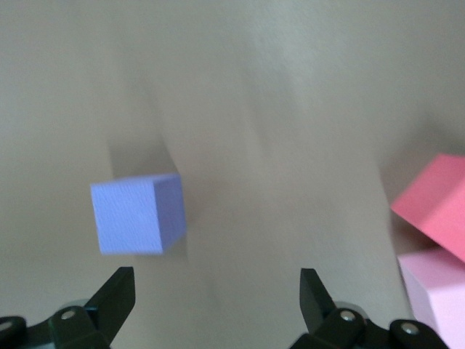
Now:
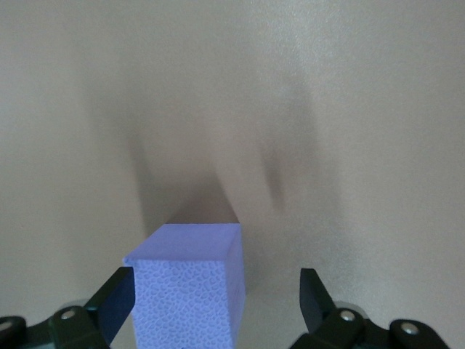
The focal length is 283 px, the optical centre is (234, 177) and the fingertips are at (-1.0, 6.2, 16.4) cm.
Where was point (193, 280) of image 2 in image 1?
[134, 197]
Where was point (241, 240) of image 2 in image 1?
[180, 186]
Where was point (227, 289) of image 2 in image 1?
[156, 203]
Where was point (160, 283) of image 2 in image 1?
[111, 201]
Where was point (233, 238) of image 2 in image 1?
[170, 179]
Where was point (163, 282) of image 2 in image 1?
[113, 200]
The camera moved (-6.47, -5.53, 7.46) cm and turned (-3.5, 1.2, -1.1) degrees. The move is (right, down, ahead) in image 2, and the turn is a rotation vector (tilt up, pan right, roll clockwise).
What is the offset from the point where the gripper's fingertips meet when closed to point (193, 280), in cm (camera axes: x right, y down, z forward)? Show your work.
In image 1: (134, 197)
Lens distortion: small
Corrected for the turn = (134, 197) rotated by (3.5, -1.2, 1.1) degrees = (127, 178)
Parallax in y = 178 - 280 = -102 px
Pixels from centre = 178 - 177 = 1 px
Depth = (focal length * move down - pixels from centre * move ahead) / parallax = (283 * (-5.53) - 1 * 7.46) / (-102) = (-1564.99 - 7.46) / (-102) = -1572.45 / (-102) = 15.4 cm
Right of the camera = (x - centre x) * depth / focal length = (193 - 234) * 15.4 / 283 = -2.2 cm
Down from the camera = (y - centre y) * depth / focal length = (280 - 177) * 15.4 / 283 = 5.6 cm
Offset = (right, down, depth) - fingertips = (-2.2, 5.6, 15.4) - (-1.0, 6.2, 16.4) = (-1.2, -0.6, -1.0) cm
Is that point where the fingertips would close? yes
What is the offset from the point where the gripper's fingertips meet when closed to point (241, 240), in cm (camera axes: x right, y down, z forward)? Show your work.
In image 1: (180, 186)
Lens distortion: small
Corrected for the turn = (180, 186) rotated by (3.5, -1.2, 1.1) degrees = (174, 168)
Parallax in y = 168 - 240 = -72 px
Pixels from centre = 168 - 177 = -9 px
Depth = (focal length * move down - pixels from centre * move ahead) / parallax = (283 * (-5.53) - (-9) * 7.46) / (-72) = (-1564.99 - (-67.14)) / (-72) = -1497.85 / (-72) = 20.8 cm
Right of the camera = (x - centre x) * depth / focal length = (241 - 234) * 20.8 / 283 = 0.5 cm
Down from the camera = (y - centre y) * depth / focal length = (240 - 177) * 20.8 / 283 = 4.6 cm
Offset = (right, down, depth) - fingertips = (0.5, 4.6, 20.8) - (-1.0, 6.2, 16.4) = (1.5, -1.6, 4.4) cm
Is that point where the fingertips would close? no
